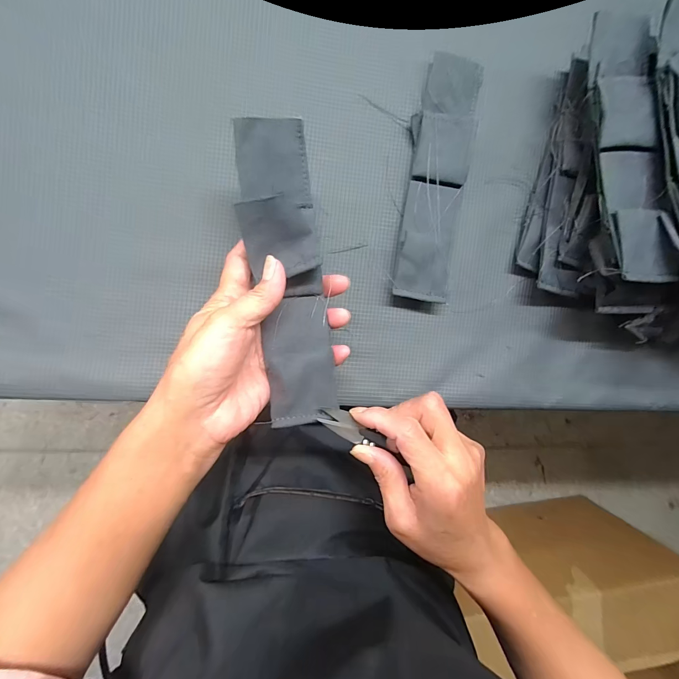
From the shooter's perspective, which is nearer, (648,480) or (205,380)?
(205,380)

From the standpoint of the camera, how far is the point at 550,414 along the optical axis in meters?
1.214

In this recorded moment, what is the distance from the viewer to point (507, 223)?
11.85 inches

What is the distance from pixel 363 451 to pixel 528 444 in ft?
4.047

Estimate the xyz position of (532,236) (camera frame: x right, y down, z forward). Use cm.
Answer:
(16.4, -8.7, 29.2)

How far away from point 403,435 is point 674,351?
31.1 centimetres

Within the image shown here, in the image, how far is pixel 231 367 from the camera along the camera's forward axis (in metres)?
0.189

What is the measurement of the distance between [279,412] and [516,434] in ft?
3.962

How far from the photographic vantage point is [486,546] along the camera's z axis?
0.216 metres

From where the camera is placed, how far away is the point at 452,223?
11.11 inches

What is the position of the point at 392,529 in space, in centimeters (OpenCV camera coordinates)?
(3.2, 11.5, 20.9)

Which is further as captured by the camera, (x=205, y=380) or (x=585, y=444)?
(x=585, y=444)

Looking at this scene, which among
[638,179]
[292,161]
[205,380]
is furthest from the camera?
[638,179]

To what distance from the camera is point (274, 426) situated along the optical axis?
225 millimetres

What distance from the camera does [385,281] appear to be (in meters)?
0.288

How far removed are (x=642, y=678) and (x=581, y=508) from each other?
1.554 ft

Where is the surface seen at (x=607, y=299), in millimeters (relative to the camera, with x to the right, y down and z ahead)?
(205, -30, 262)

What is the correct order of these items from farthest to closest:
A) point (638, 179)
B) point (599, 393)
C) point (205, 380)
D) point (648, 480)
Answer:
1. point (648, 480)
2. point (599, 393)
3. point (638, 179)
4. point (205, 380)

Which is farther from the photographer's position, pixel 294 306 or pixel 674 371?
pixel 674 371

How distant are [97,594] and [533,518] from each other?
1.352 m

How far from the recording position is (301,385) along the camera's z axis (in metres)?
0.224

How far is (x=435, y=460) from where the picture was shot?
196 millimetres

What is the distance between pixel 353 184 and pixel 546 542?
1353 millimetres
